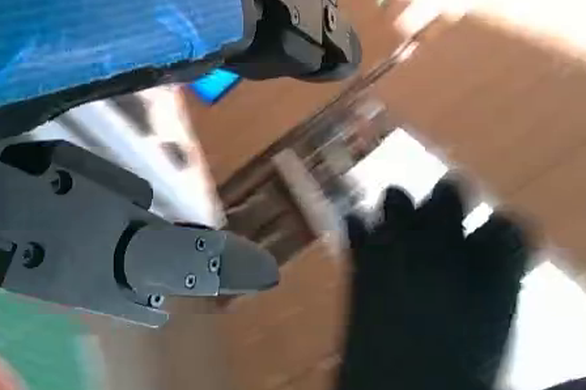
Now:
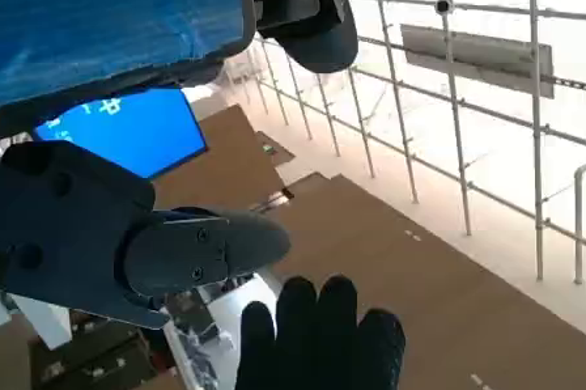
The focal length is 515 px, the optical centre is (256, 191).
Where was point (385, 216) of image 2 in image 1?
[527, 50]
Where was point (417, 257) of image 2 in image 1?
[570, 90]
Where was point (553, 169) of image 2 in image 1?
out of view
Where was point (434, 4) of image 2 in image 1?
out of view
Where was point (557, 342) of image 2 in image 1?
out of view
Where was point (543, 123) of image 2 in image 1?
out of view
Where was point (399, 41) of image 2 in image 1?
out of view
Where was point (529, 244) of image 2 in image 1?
out of view
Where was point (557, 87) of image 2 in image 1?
out of view
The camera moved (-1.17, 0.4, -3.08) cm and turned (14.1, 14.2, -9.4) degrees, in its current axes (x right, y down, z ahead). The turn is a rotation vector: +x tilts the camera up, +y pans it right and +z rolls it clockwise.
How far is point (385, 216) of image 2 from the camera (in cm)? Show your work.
Match in image 1: (527, 50)
Lens distortion: small
Corrected for the turn = (527, 50) rotated by (-14.1, -14.2, 9.4) degrees = (383, 218)
Shift in x = 383 - 385 = -2 px, too small to triangulate
Estimated depth ~ 361.7 cm
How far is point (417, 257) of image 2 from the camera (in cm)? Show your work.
Match in image 1: (570, 90)
Lens distortion: small
Corrected for the turn = (570, 90) rotated by (-14.1, -14.2, 9.4) degrees = (415, 259)
Shift in x = 415 - 417 = -2 px, too small to triangulate
Estimated depth ~ 318.7 cm
